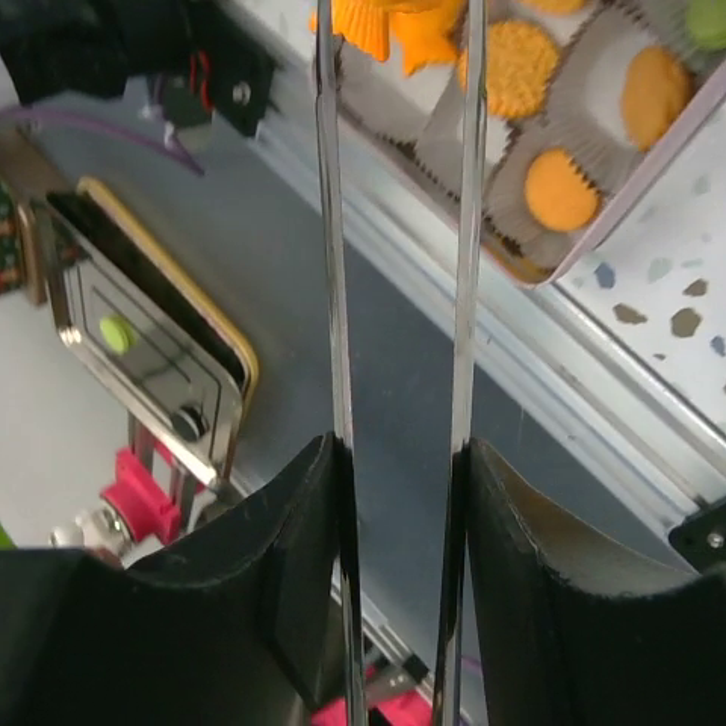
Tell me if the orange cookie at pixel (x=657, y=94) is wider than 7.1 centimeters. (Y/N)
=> N
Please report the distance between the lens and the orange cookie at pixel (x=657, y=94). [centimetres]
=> Approx. 24.8 centimeters
